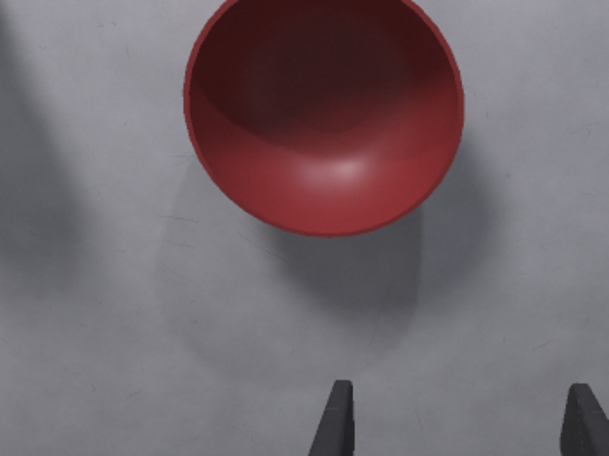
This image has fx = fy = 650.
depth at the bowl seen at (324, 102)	38.8 centimetres
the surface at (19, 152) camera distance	42.5 centimetres
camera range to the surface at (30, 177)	43.3 centimetres
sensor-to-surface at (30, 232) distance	45.2 centimetres
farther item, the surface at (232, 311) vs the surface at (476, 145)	The surface at (232, 311)
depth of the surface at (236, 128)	38.1 centimetres
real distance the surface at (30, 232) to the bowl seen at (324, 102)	21.1 centimetres
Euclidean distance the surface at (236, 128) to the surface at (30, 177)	14.1 centimetres
